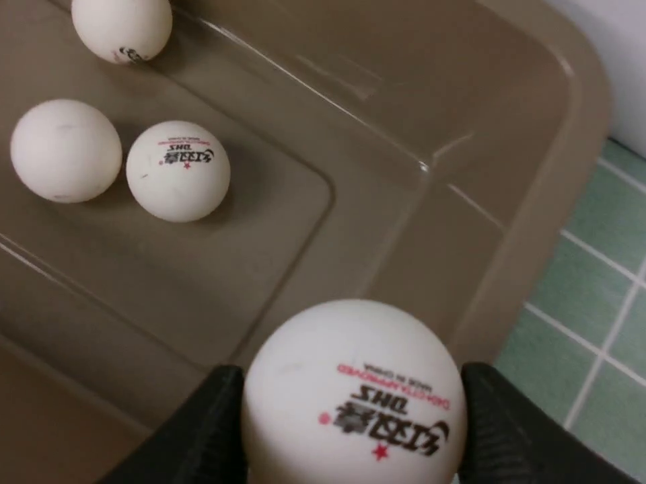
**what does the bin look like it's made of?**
it looks like smooth plastic.

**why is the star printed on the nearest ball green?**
it isn't green, the star on that ball is red.

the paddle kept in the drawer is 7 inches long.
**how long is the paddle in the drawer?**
it's 7 inches long.

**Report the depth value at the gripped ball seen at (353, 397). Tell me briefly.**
I'd say 91 mm.

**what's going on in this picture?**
a black gripper is holding a white ping pong ball above a brown bin with three more balls in it, and there's a green surface with pale grid lines off to the right.

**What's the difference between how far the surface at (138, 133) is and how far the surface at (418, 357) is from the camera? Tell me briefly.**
About 169 mm further away.

